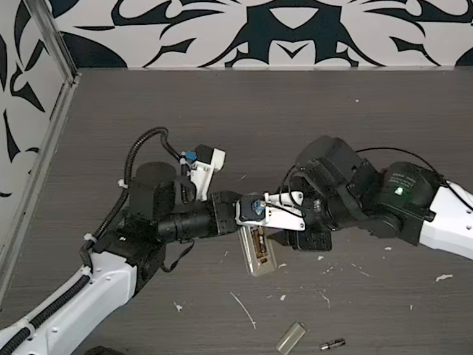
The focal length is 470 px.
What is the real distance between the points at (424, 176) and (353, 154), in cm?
8.4
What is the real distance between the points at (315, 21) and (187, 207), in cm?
62.7
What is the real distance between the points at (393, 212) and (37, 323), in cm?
38.0
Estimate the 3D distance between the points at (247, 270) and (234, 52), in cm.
64.0
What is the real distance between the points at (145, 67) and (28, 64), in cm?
28.4
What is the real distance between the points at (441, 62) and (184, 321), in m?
0.91
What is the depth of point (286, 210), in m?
0.59
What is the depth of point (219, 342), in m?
0.81
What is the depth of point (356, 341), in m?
0.81
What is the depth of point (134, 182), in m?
0.64
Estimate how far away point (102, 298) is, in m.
0.54
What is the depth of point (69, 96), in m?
1.22
